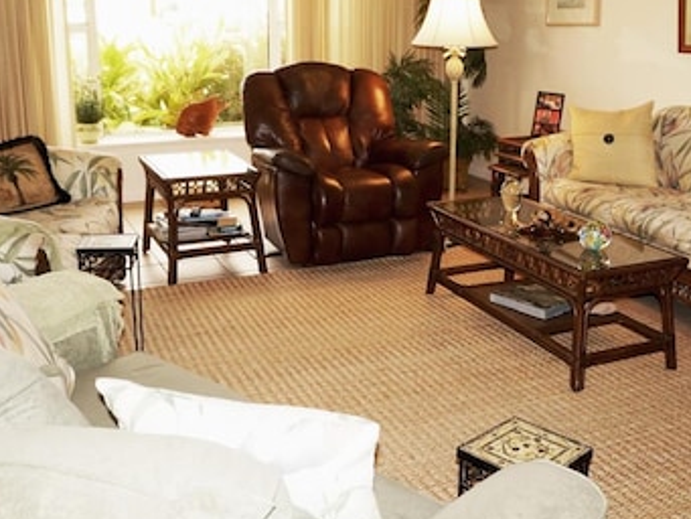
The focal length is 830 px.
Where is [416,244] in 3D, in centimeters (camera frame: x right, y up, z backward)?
(42, 9, -489)

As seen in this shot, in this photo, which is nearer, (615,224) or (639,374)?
(639,374)

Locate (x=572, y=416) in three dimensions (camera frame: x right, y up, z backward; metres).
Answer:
(0.81, -0.56, -2.97)

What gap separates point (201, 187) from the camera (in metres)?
4.43

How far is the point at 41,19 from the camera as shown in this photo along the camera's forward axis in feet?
19.0

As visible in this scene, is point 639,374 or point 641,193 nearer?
point 639,374

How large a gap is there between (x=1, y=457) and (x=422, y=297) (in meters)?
3.28

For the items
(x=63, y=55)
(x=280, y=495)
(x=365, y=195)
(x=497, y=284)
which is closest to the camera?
(x=280, y=495)

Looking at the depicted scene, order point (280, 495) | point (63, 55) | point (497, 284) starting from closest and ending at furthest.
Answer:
point (280, 495)
point (497, 284)
point (63, 55)

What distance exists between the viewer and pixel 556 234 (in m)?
3.46

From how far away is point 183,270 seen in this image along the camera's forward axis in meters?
4.73

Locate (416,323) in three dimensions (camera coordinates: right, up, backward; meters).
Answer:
(0.33, -0.29, -3.87)

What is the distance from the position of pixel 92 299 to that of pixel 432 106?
15.4ft

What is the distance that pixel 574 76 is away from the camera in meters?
5.79

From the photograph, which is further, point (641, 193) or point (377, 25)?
point (377, 25)

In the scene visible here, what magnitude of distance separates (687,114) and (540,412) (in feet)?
7.84

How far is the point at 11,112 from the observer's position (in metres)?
5.87

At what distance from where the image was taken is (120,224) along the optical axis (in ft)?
13.6

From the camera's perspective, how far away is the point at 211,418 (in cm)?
128

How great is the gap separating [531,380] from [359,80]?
2.66m

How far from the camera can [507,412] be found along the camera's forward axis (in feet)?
9.87

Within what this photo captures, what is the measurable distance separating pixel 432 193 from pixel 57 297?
2949 mm

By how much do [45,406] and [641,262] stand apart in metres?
2.41
